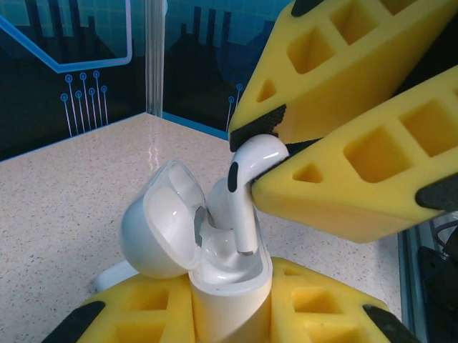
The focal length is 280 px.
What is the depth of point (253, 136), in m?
0.077
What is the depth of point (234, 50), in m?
0.706
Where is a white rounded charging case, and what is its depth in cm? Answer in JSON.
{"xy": [170, 239], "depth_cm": 6.6}
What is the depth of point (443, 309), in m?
0.364
